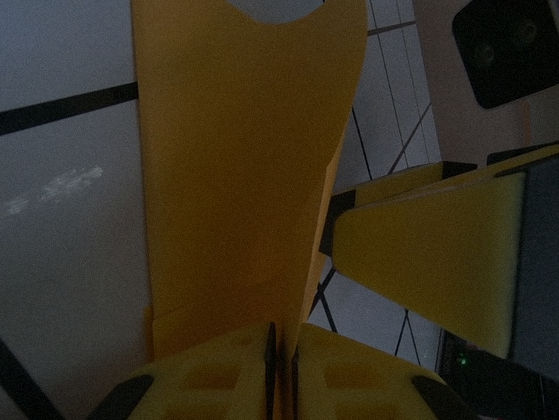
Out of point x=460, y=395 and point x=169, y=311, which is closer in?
point x=169, y=311
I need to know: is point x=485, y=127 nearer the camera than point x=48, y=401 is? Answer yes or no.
no
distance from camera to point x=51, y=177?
2.7 inches
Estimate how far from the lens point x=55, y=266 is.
2.7 inches
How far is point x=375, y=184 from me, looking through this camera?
5.3 inches
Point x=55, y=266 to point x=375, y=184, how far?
4.2 inches
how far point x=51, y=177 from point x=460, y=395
15.5 inches
